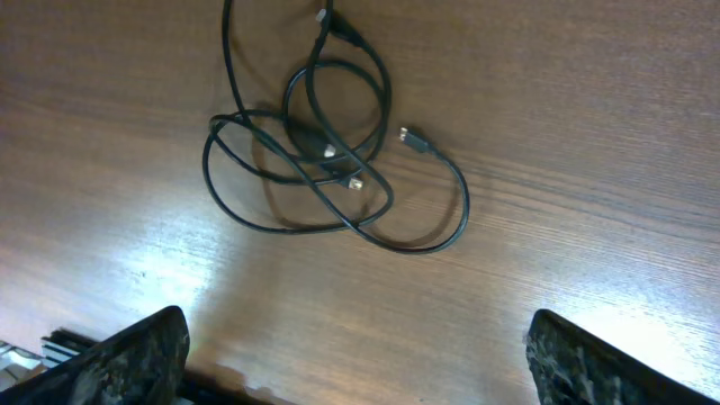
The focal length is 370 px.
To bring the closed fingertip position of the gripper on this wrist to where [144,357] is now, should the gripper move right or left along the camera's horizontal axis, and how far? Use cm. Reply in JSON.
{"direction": "left", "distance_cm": 4.6}

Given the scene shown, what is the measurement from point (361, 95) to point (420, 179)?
94 mm

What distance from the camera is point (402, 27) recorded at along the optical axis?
310mm

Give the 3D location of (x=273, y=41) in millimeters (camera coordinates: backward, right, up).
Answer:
(-344, -78, 151)

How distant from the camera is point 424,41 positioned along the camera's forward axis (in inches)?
12.12

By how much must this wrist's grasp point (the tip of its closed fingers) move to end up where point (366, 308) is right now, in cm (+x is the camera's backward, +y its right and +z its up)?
(-29.0, 1.0, -7.9)

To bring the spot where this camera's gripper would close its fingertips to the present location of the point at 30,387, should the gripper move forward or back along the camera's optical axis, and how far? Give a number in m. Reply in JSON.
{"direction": "back", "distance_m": 0.036}

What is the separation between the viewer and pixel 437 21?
30.2 centimetres

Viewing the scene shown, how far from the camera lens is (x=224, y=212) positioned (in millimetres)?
406

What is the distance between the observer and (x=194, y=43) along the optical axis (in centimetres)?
36.7

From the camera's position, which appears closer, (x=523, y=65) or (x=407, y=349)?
(x=523, y=65)

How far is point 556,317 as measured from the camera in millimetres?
89

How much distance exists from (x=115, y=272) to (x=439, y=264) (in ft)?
1.367

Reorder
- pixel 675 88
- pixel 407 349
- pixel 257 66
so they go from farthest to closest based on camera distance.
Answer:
pixel 407 349 → pixel 257 66 → pixel 675 88

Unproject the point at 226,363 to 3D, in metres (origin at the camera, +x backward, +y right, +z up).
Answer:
(-0.460, -0.165, -0.207)

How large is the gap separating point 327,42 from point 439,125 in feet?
0.413

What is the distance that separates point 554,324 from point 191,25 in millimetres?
405

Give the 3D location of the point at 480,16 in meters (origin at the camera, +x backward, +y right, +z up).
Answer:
(-0.292, 0.100, 0.149)

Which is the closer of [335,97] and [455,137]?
[455,137]

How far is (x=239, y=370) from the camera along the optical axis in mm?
457

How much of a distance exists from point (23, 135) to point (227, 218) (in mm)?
307

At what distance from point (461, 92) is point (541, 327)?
0.252 metres

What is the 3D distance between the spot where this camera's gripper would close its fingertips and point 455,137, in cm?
25.7

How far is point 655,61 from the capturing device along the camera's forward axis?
268mm

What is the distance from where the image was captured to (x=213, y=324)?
450 mm

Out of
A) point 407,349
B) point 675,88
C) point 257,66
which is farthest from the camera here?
point 407,349

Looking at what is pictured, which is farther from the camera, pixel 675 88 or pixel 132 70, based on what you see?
pixel 132 70
